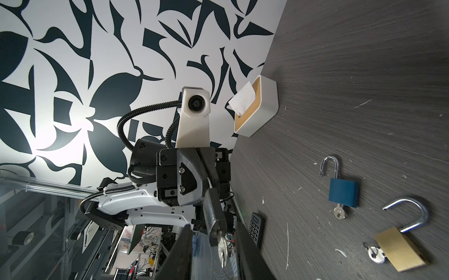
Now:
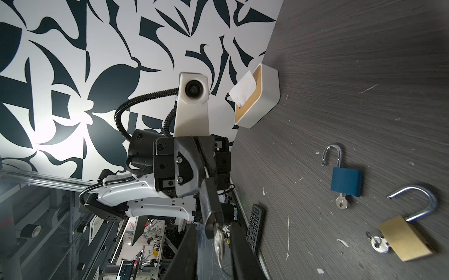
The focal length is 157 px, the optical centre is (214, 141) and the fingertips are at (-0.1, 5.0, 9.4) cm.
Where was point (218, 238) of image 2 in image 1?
[222, 244]
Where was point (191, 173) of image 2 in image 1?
[194, 183]
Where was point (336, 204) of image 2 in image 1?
[334, 214]
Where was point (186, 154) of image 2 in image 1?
[189, 165]
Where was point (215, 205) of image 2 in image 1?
[219, 214]
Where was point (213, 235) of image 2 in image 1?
[217, 242]
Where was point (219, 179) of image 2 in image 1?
[221, 188]
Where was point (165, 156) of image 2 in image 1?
[168, 166]
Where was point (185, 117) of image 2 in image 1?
[187, 129]
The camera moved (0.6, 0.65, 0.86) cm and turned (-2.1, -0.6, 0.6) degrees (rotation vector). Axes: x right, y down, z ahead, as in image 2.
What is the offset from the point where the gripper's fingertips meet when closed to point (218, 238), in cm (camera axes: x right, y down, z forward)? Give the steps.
In image 1: (222, 244)
Lens distortion: small
Without the rotation = (222, 244) rotated by (2.1, 0.6, -0.6) degrees = (224, 236)
Parallax in x = 224 - 218 = 6 px, too small to triangulate
Depth by eye: about 9.7 cm
Right of the camera: about 0.3 cm
Down from the camera: about 5.6 cm
From the fingertips = (right, down, depth) - fingertips = (0.3, 5.6, 9.7) - (-0.1, 5.0, 9.4) = (0.4, 0.6, 0.3) cm
Between the fingers? yes
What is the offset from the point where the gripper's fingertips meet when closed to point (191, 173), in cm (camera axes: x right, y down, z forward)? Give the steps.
In image 1: (194, 183)
Lens distortion: small
Without the rotation = (194, 183) rotated by (2.1, 0.6, -0.6) degrees = (196, 177)
Parallax in x = 196 - 191 = 5 px, too small to triangulate
Depth by eye: about 17.8 cm
Right of the camera: about -2.6 cm
Down from the camera: about 3.4 cm
From the fingertips = (right, down, depth) - fingertips = (-2.6, 3.4, 17.8) - (-0.1, 5.0, 9.4) = (-2.5, -1.6, 8.4) cm
Between the fingers? no
